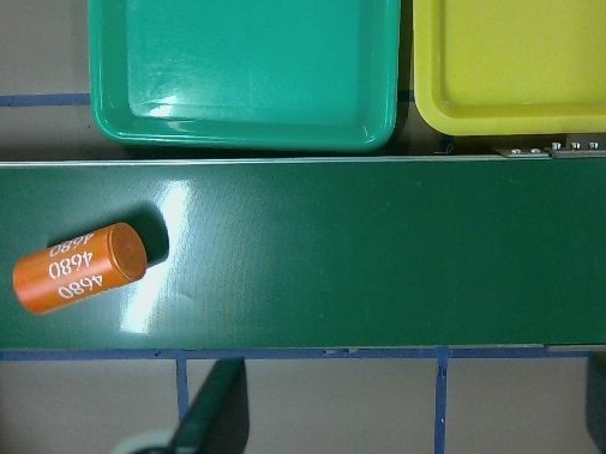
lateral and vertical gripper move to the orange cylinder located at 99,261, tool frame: 8.3 in left and 1.5 in down.
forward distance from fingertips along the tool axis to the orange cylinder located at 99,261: 9.6 in.
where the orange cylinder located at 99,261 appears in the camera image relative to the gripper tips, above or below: Above.
